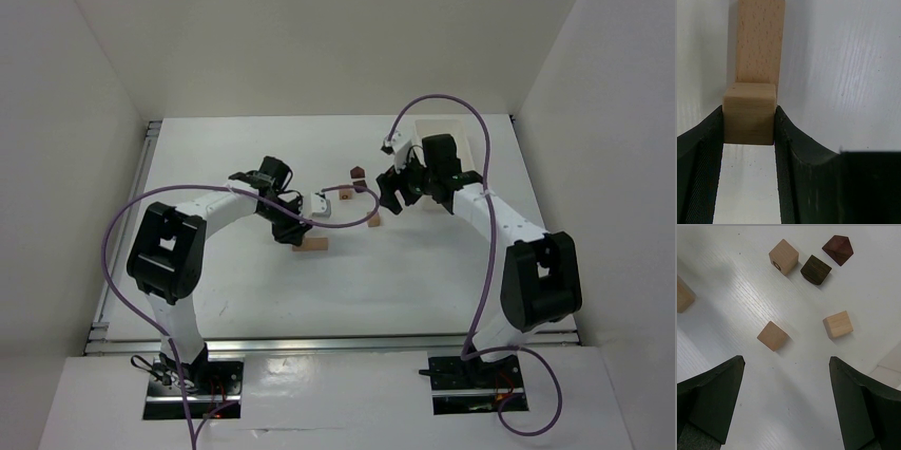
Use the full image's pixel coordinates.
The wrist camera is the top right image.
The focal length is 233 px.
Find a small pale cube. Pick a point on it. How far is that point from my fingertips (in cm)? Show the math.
Where the fingertips would meet: pixel (749, 110), depth ≈ 14.9 cm
Small pale cube: pixel (749, 112), depth ≈ 13.0 cm
Forward = object depth - fingertip depth = 13.0 - 14.9 = -1.9 cm
Right of the fingertips ≈ 0.1 cm
Down from the fingertips ≈ -0.1 cm
Distance = sqrt(forward^2 + right^2 + down^2) = sqrt((-1.9)^2 + 0.1^2 + (-0.1)^2) = 1.9 cm
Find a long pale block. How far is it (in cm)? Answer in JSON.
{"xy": [760, 37], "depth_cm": 15.1}
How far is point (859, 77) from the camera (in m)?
0.174
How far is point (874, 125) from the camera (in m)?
0.185
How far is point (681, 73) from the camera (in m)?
0.169
